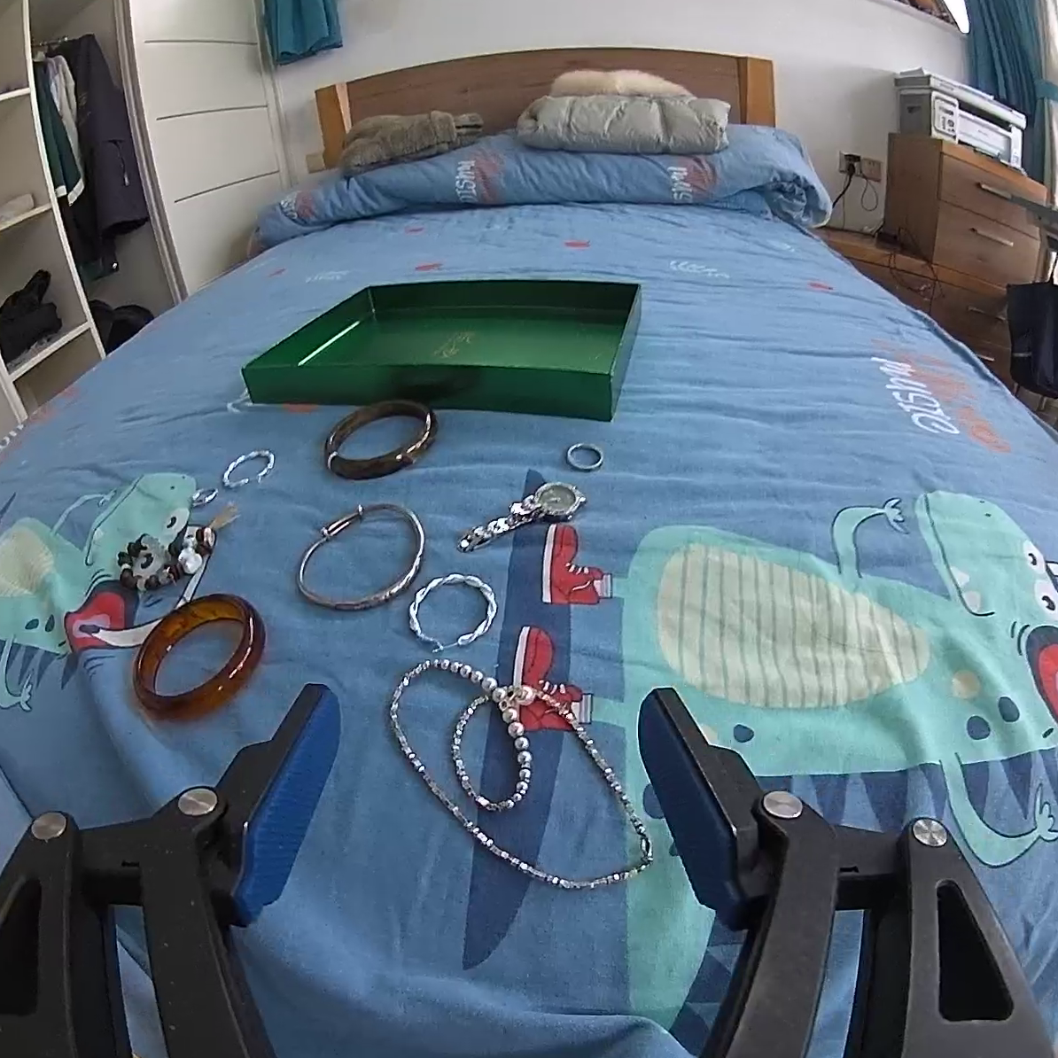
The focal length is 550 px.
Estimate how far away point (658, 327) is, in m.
0.465
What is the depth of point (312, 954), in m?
0.146
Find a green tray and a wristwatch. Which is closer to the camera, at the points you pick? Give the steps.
Green tray: pixel (527, 347), depth ≈ 43.6 cm
Wristwatch: pixel (556, 500), depth ≈ 28.5 cm
Compare the depths: 28.5 < 43.6
Closer: wristwatch
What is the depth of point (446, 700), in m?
0.213
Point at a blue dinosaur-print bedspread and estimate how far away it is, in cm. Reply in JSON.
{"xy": [882, 583], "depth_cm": 22.1}
